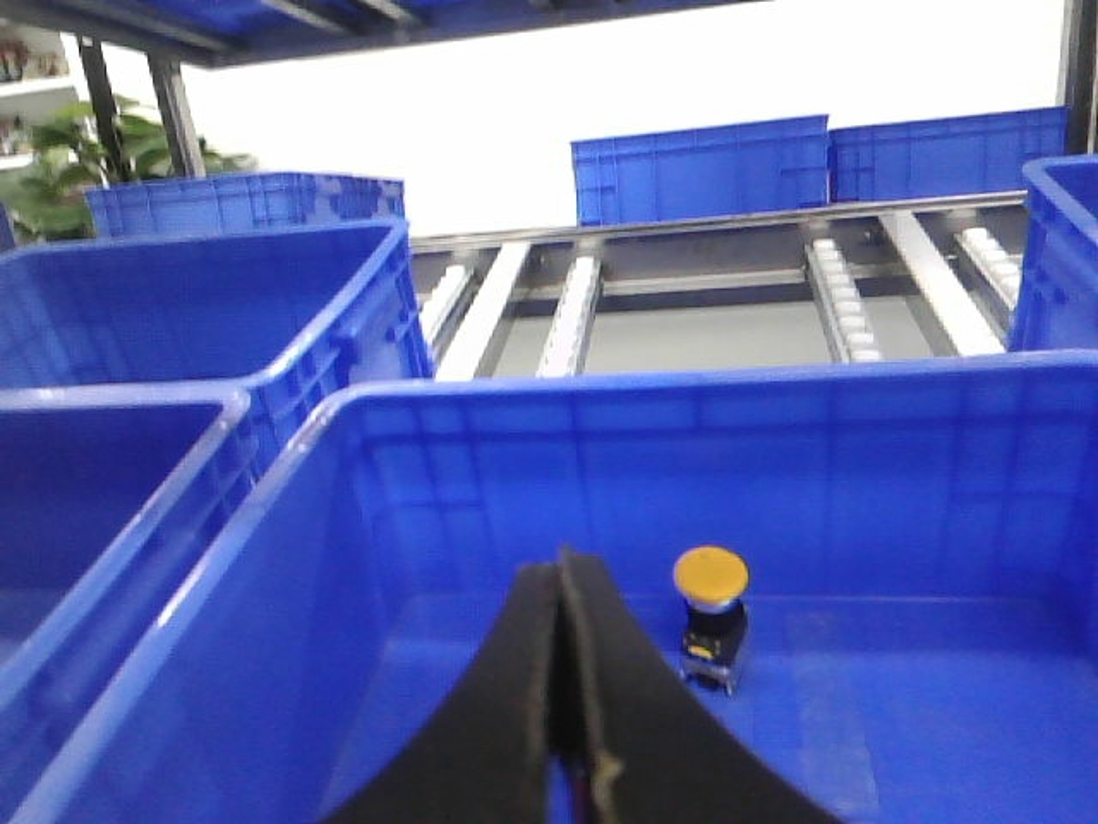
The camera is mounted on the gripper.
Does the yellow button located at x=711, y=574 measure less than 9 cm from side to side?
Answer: Yes.
